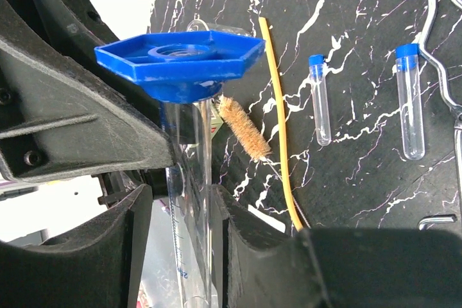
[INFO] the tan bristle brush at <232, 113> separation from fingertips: 22 cm
